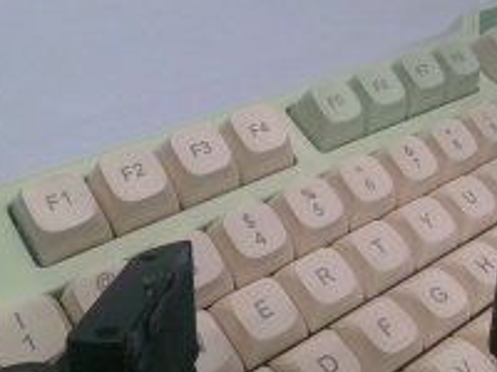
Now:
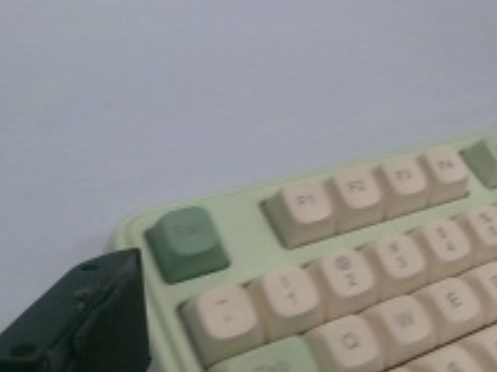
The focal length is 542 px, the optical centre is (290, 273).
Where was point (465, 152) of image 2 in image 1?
[293, 108]
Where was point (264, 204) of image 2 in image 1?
[11, 209]
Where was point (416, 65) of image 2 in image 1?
[261, 1]
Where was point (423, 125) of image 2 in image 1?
[267, 74]
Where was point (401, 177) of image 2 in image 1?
[197, 152]
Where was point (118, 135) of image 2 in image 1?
out of view
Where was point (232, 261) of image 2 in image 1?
out of view
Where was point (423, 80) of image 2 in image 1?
[270, 18]
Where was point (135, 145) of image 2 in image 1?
out of view
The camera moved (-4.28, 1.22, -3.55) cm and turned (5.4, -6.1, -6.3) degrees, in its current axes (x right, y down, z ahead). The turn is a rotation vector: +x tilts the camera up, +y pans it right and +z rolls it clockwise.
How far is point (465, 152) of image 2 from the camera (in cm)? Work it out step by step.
In image 1: (293, 108)
Lens distortion: small
Without the rotation = (293, 108) rotated by (-5.4, 6.1, 6.3) degrees = (365, 166)
Disparity in x = 365 - 465 = -100 px
Pixels from centre = 365 - 290 = 75 px
Depth = (focal length * move right - pixels from centre * move ahead) / disparity = (542 * (-4.28) - 75 * (-3.55)) / (-100) = (-2319.76 - (-266.25)) / (-100) = -2053.51 / (-100) = 20.5 cm
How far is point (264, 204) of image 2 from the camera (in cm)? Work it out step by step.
In image 1: (11, 209)
Lens distortion: small
Without the rotation = (11, 209) rotated by (-5.4, 6.1, 6.3) degrees = (88, 237)
Disparity in x = 88 - 264 = -176 px
Pixels from centre = 88 - 290 = -202 px
Depth = (focal length * move right - pixels from centre * move ahead) / disparity = (542 * (-4.28) - (-202) * (-3.55)) / (-176) = (-2319.76 - 717.1) / (-176) = -3036.86 / (-176) = 17.3 cm
